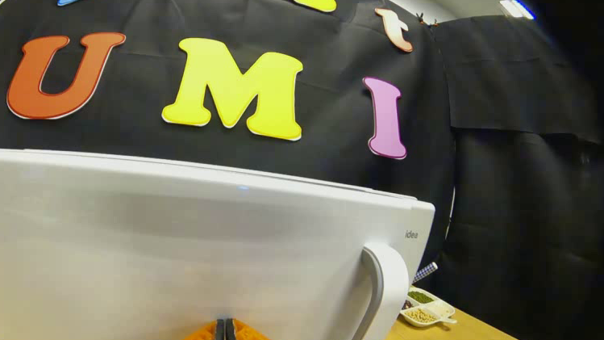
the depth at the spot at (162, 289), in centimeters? 10.8 cm from the camera.
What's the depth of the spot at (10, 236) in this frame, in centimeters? Around 6.7 cm.
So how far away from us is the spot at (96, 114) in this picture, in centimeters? The camera is 42.1 cm from the spot at (96, 114).
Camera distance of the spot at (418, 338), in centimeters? The camera is 31.8 cm from the spot at (418, 338).
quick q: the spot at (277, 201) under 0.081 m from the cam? No.
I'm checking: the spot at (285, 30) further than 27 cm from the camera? Yes.
